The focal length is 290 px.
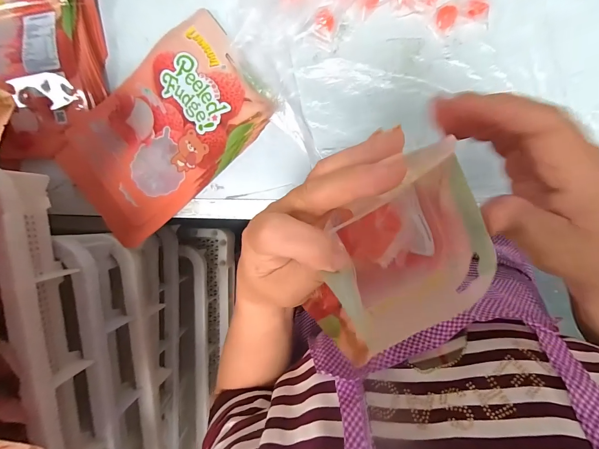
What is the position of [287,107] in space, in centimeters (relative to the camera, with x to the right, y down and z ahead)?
(-1.2, -12.8, 31.9)

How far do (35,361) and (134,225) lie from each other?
0.542 ft

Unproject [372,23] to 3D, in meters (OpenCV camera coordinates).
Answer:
(0.083, -0.226, 0.322)

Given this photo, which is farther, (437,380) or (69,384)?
(69,384)

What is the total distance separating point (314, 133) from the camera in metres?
0.348

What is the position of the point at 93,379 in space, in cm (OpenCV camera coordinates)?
(-22.4, 17.0, 33.3)

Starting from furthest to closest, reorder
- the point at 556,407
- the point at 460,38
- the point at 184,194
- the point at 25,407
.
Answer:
the point at 184,194 > the point at 460,38 > the point at 25,407 > the point at 556,407

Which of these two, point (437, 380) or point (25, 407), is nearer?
point (437, 380)

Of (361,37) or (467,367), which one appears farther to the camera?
(361,37)

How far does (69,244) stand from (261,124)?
0.246 metres

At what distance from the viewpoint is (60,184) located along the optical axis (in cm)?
43.2

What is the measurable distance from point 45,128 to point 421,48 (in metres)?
0.495

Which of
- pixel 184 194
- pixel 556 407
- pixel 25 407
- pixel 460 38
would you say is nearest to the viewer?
pixel 556 407

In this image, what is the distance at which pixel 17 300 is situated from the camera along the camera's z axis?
27.1 cm

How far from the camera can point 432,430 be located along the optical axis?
0.180 metres

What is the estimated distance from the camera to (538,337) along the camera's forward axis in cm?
20.2

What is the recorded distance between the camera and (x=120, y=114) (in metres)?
0.388

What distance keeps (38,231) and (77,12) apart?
273mm

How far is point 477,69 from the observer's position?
0.998 feet

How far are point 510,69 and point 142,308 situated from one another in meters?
0.524

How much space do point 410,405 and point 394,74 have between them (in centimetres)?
32.1

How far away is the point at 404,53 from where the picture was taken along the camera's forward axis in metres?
0.320

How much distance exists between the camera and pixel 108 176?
383 millimetres
